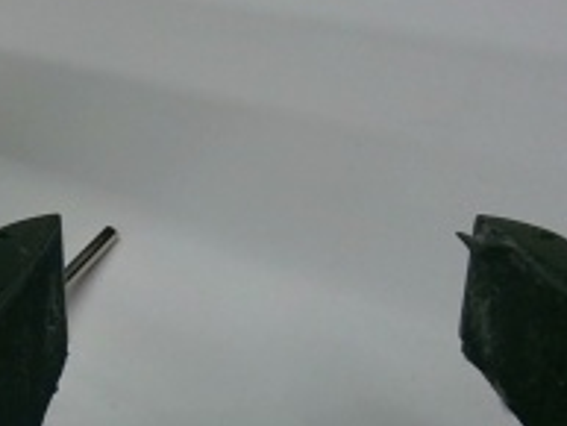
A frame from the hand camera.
1. How long would a straight line from the surface at (168, 42) to the surface at (248, 383) be?
Looks like 18.6 centimetres.
2. Depth to the surface at (486, 309), please.
9.7 centimetres from the camera.
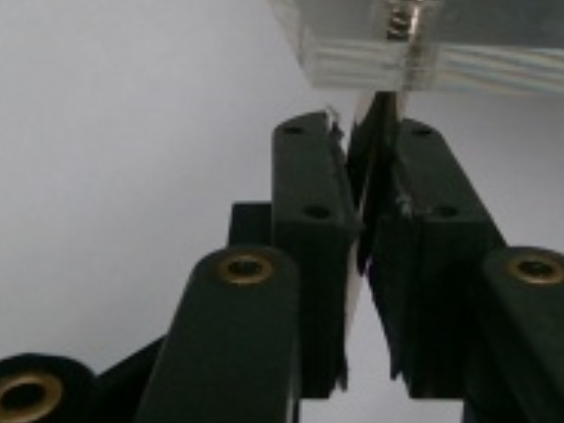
3. How long would a straight line from the surface at (553, 187) to the surface at (44, 391) be?
Looks like 19.7 centimetres.
4. Depth to the surface at (44, 391), please.
6.2 centimetres from the camera.
